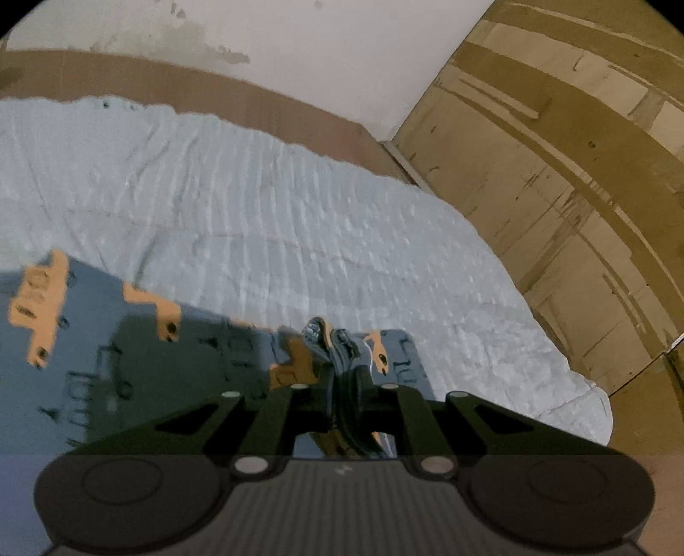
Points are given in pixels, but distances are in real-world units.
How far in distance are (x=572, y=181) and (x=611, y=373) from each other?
19.49 inches

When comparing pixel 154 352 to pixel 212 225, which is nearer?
pixel 154 352

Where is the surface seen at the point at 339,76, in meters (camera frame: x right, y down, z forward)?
(-0.025, -0.914, 1.090)

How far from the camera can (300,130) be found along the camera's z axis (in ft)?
2.719

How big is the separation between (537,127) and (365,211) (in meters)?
0.720

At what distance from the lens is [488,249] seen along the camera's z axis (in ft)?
2.084

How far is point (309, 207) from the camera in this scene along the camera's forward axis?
1.281 feet

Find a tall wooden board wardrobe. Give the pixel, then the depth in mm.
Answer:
(569,171), 650 mm

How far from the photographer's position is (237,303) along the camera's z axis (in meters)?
0.246

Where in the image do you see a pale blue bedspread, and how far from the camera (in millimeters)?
(265, 214), 340 millimeters

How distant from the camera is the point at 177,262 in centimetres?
24.1

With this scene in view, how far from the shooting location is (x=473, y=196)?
36.83 inches

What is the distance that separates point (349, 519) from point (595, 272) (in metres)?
0.802

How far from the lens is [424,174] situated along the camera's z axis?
1.146 meters

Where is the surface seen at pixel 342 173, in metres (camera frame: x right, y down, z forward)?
(-0.005, -0.211, 0.519)

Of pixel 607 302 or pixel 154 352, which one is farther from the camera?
pixel 607 302

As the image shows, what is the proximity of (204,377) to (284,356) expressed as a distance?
0.206 feet

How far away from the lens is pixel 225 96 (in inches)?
30.09

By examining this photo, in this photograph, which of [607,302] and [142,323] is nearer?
[142,323]
